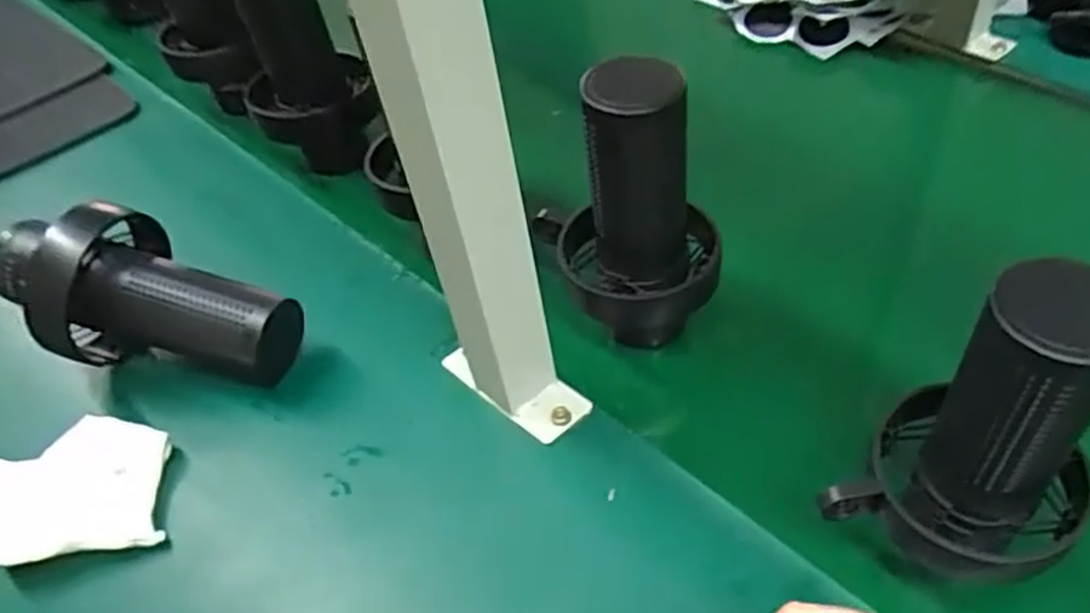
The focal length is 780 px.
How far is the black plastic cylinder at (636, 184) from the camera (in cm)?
46.3
